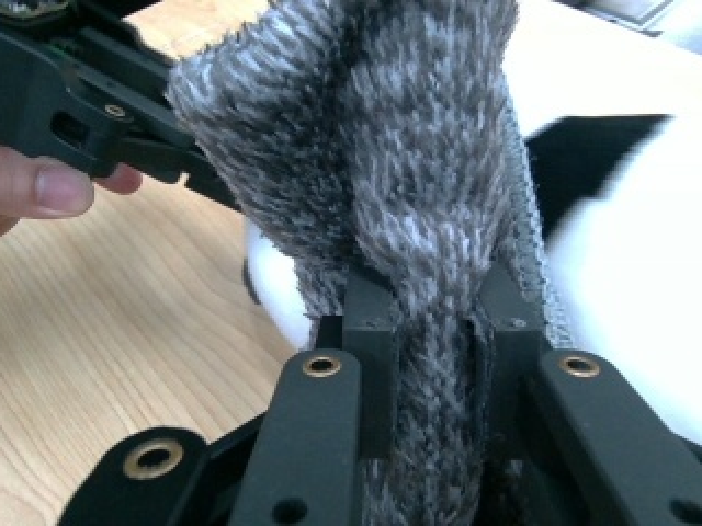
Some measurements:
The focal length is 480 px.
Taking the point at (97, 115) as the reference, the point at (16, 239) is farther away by one hundred fifty millimetres.
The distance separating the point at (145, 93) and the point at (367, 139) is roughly one hundred sixteen millimetres.
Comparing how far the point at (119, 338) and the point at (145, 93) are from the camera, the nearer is the point at (145, 93).
